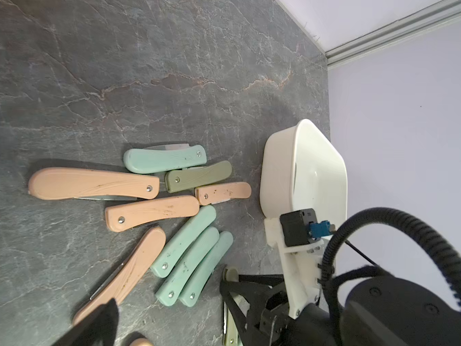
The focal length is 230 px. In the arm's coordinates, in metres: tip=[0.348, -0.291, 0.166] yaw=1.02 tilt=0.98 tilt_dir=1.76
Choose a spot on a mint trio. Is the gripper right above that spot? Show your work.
Mint trio: pixel (187, 265)
Going straight down, the gripper lands at: (93, 267)
Offset right in the picture ≈ 0.090 m
Offset up in the picture ≈ -0.009 m
Picture right, in the arm's axes = (cos(yaw), sin(yaw)) = (cos(1.02), sin(1.02)) = (0.523, 0.852)
Picture up, in the arm's axes = (-sin(yaw), cos(yaw)) = (-0.852, 0.523)
Move = offset right × picture right + offset up × picture up = 0.090 × (0.523, 0.852) + (-0.009) × (-0.852, 0.523) = (0.055, 0.072) m
Target = tip + move = (0.348, -0.291) + (0.055, 0.072) = (0.403, -0.219) m
Distance to move = √(0.055² + 0.072²) = 0.091 m
Lined up (within 0.02 m)? 0.091 ≥ 0.02, so no
